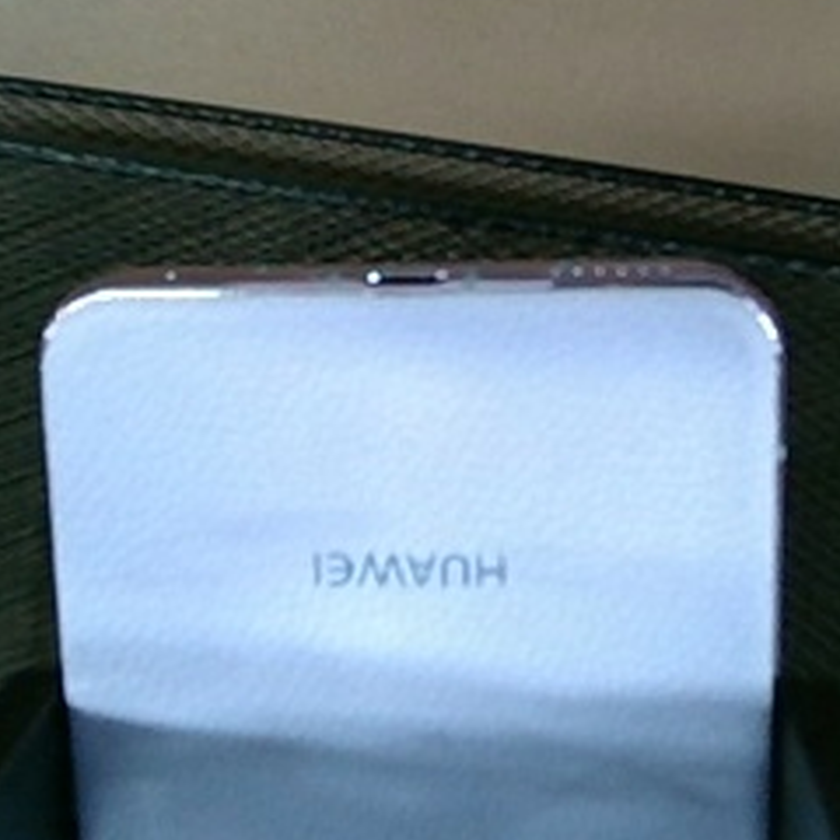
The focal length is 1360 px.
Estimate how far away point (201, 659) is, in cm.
14.0
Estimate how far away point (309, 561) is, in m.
0.137
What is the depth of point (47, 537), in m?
0.276
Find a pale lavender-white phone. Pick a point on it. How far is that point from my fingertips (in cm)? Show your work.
Where the fingertips would meet: pixel (437, 729), depth ≈ 16.4 cm
Pale lavender-white phone: pixel (418, 551), depth ≈ 13.6 cm
Forward = object depth - fingertip depth = 13.6 - 16.4 = -2.8 cm
Right of the fingertips ≈ 0.0 cm
Down from the fingertips ≈ -2.8 cm
Distance = sqrt(forward^2 + right^2 + down^2) = sqrt((-2.8)^2 + 0.0^2 + (-2.8)^2) = 4.0 cm
